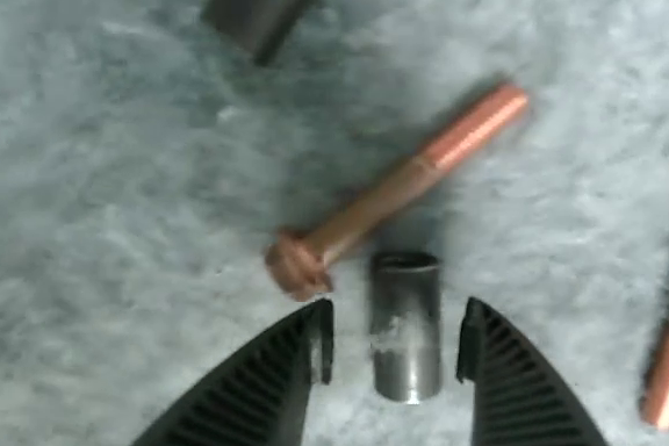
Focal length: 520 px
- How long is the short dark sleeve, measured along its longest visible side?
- 37 millimetres
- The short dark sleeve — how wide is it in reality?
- 17 millimetres
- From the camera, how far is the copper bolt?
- 123 millimetres
